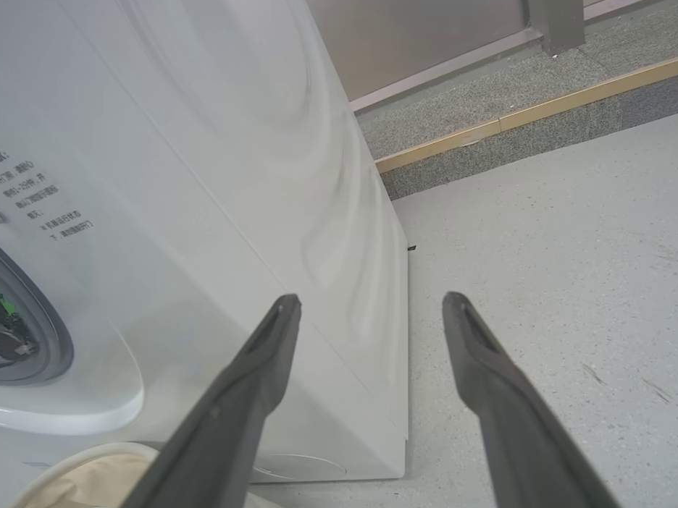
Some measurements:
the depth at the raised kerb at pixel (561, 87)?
703 millimeters.

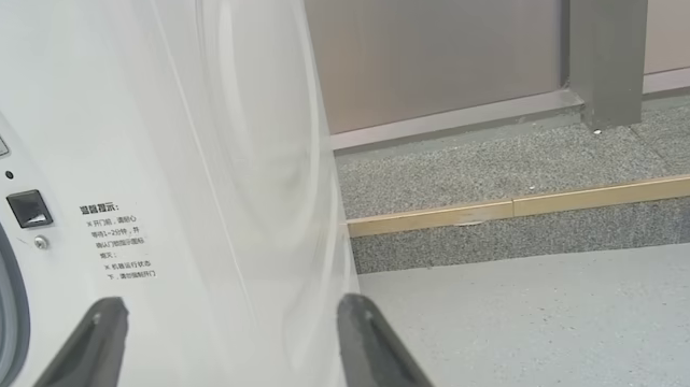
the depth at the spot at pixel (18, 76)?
223 millimeters.

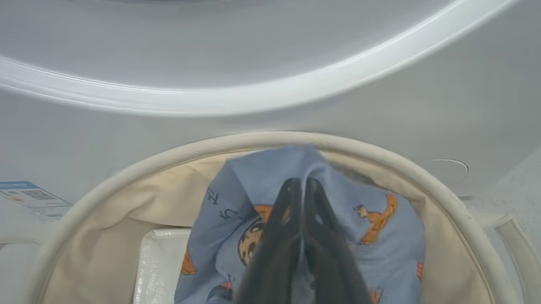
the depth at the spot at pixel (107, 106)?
234 millimeters.

